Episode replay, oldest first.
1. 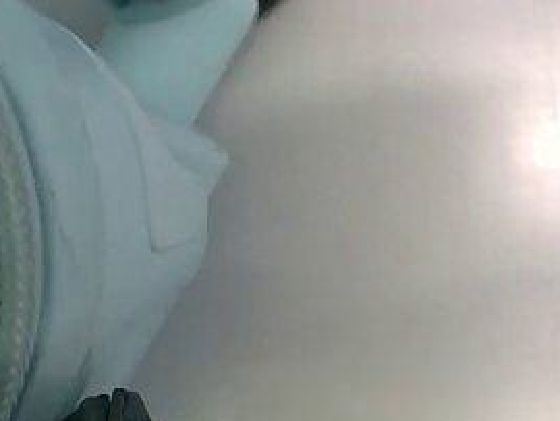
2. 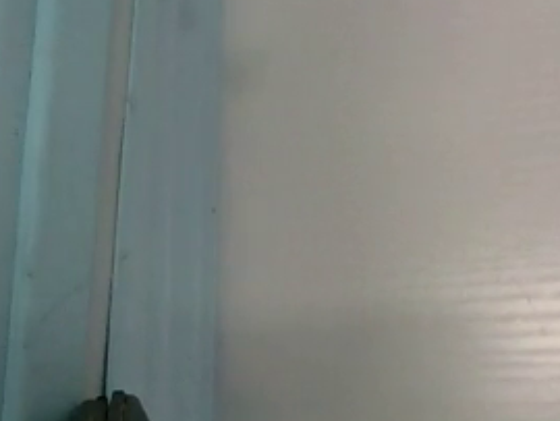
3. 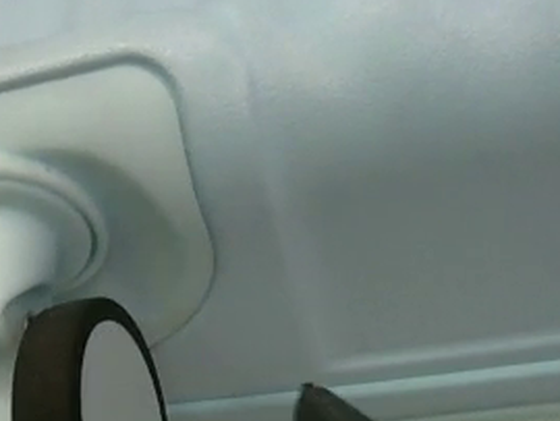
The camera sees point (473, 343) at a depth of 19 centimeters.
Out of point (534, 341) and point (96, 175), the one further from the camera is point (534, 341).
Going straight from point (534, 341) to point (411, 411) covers 3 centimeters.
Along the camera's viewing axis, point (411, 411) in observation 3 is 20 centimeters out.
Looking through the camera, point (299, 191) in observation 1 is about 20 centimeters away.
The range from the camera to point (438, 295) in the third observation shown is 18 centimeters.
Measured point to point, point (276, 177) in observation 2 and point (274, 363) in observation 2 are 6 centimeters apart.
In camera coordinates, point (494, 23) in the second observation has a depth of 28 centimeters.
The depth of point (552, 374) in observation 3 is 19 centimeters.
